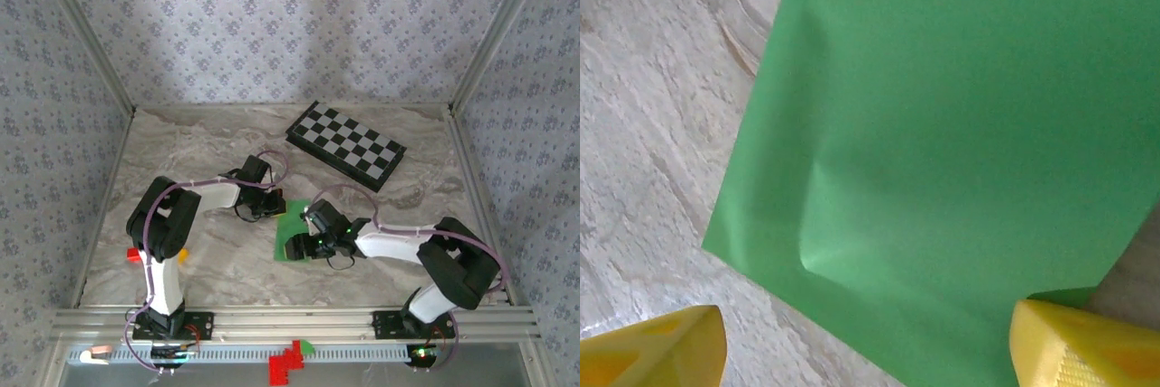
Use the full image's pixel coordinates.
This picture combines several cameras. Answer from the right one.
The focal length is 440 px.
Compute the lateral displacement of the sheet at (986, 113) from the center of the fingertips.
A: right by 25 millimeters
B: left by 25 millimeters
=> A: right by 25 millimeters
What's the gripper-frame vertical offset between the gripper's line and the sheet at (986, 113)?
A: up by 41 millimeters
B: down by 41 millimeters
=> A: up by 41 millimeters
